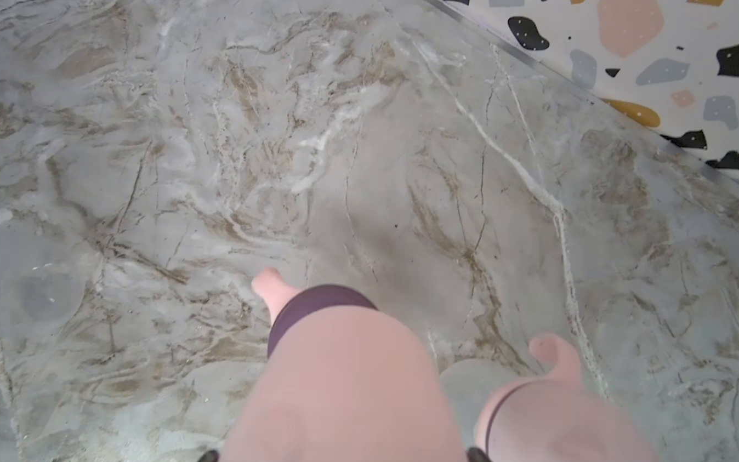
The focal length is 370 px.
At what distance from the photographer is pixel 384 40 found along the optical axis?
40.9 centimetres

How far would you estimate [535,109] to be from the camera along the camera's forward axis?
0.404 meters

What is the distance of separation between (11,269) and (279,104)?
289 mm

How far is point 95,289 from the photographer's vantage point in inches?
12.58

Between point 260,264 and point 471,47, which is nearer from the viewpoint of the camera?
point 260,264

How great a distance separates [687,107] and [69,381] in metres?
0.630

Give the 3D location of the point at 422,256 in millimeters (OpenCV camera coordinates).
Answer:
(49, 24, 354)

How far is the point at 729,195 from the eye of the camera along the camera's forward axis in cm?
39.7

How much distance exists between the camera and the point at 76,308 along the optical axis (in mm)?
309

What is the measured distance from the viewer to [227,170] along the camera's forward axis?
358mm

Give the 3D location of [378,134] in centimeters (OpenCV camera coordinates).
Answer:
(0.7, -8.9, 38.1)

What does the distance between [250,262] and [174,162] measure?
0.122m

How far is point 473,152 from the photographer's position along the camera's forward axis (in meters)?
0.386

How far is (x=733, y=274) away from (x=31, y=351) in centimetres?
65.7

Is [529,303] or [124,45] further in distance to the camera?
[124,45]

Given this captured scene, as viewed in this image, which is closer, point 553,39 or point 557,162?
point 557,162

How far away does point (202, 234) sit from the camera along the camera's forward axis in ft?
1.116

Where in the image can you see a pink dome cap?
(339, 417)
